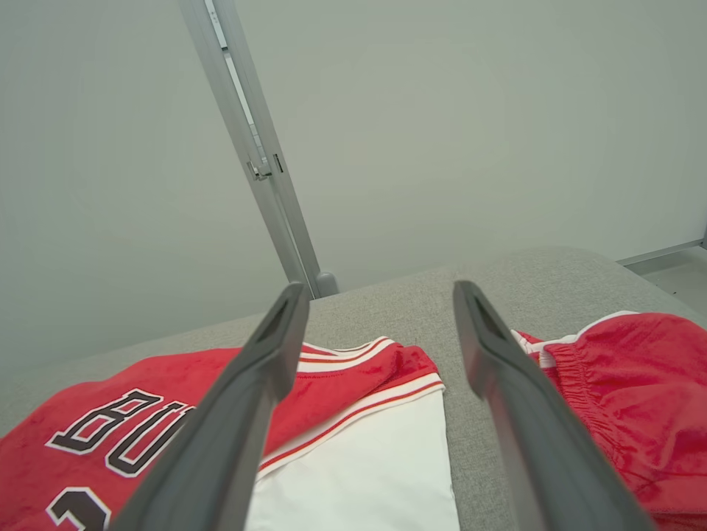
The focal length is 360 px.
Q: Could you estimate how far pixel (688, 449) is from the camera?
A: roughly 176 millimetres
Q: How far off is pixel (654, 318) from whoever took this picture?
A: roughly 253 millimetres
Q: farther from camera: pixel (281, 369) than pixel (611, 29)? Yes or no?
A: no
Q: Tell me which of pixel (487, 57) and pixel (575, 254) sits nearer to the lens.
A: pixel (575, 254)
Q: Depth of pixel (220, 112) from the viewer?
A: roughly 595 millimetres
Q: From pixel (220, 112), how far is pixel (487, 57)?
A: roughly 453 millimetres
